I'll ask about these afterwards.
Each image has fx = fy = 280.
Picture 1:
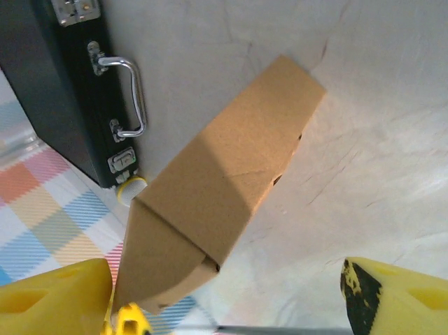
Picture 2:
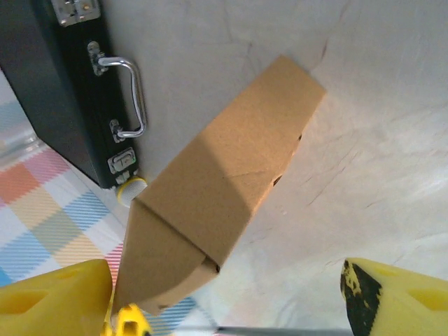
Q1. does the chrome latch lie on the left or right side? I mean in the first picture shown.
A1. left

